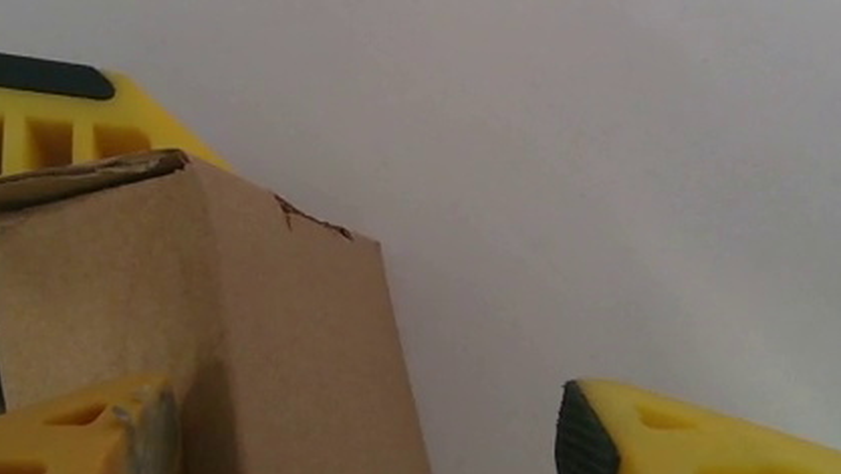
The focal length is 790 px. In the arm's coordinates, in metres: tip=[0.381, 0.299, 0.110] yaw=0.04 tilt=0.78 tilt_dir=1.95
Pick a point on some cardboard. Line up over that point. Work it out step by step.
Cardboard: at (140, 263)
Going straight down, the gripper lands at: (503, 386)
Error right in the image: about -0.026 m
Error up in the image: about 0.020 m
Image right, in the arm's axes = (cos(yaw), sin(yaw)) = (cos(0.04), sin(0.04)) = (0.999, 0.040)
Image up, in the arm's axes = (-sin(yaw), cos(yaw)) = (-0.040, 0.999)
Move = error right * image right + error up * image up = -0.026 * (0.999, 0.040) + 0.020 * (-0.040, 0.999) = (-0.027, 0.019) m
Target = tip + move = (0.381, 0.299) + (-0.027, 0.019) = (0.354, 0.318) m
Length of the move = sqrt((-0.027)^2 + 0.019^2) = 0.033 m
Already lined up (within 0.02 m)? 0.033 >= 0.02, so no
